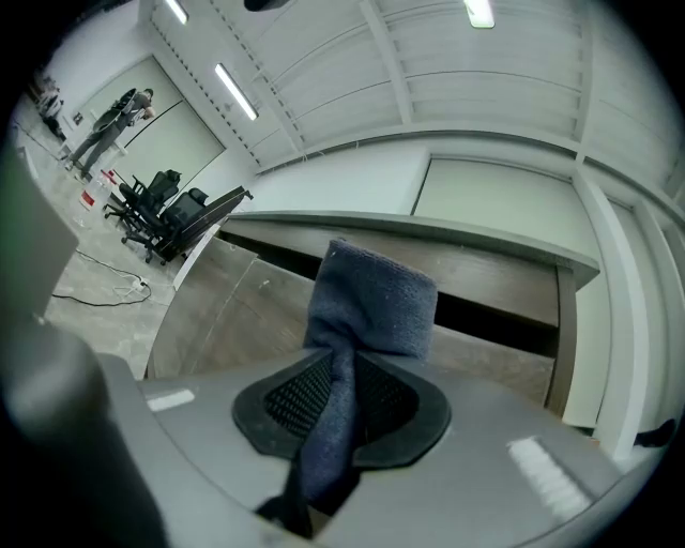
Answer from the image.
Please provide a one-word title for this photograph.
Grasp
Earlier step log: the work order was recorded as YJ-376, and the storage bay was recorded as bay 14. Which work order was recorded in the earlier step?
YJ-376
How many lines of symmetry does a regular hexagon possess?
A regular hexagon possesses six lines of symmetry.
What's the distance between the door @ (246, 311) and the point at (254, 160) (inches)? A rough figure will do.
169 inches
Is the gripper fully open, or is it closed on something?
Closed on something
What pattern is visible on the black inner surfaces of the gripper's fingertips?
A grid of small raised bumps
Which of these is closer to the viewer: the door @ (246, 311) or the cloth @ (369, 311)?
the cloth
